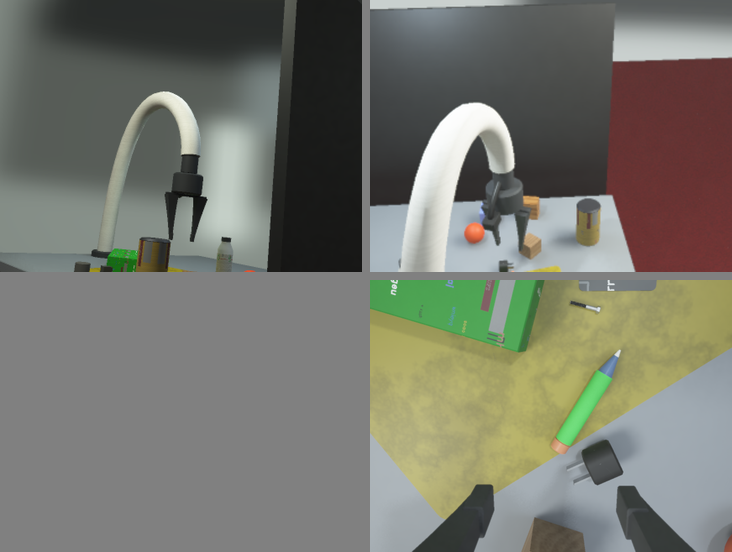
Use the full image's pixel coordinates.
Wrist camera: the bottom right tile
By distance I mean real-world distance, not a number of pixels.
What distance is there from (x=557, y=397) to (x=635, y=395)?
6.0 centimetres

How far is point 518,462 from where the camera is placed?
241 millimetres

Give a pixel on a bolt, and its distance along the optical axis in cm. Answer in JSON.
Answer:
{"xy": [587, 307], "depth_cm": 20.8}

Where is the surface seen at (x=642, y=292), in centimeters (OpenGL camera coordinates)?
(6.5, 8.7, -20.9)

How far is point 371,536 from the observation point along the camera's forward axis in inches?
10.28

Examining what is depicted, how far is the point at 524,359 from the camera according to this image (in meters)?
0.222

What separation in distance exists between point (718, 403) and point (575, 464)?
119mm

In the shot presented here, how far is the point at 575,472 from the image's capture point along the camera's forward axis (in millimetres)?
242

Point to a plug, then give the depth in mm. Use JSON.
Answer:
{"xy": [598, 463], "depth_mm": 212}

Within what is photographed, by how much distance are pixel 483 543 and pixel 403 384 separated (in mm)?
150

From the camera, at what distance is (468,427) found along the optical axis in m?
0.235

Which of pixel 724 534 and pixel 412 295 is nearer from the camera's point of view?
pixel 412 295

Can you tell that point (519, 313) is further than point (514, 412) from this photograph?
No

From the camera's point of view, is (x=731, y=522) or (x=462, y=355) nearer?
(x=462, y=355)

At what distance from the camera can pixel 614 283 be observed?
0.679 ft

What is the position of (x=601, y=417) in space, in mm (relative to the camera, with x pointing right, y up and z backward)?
(39, -1, -231)

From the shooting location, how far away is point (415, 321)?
0.174 m

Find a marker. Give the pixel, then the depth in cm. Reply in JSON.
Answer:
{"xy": [585, 406], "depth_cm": 21.5}

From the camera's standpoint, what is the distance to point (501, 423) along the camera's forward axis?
0.234 metres

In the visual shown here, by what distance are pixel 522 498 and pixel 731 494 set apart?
173 mm
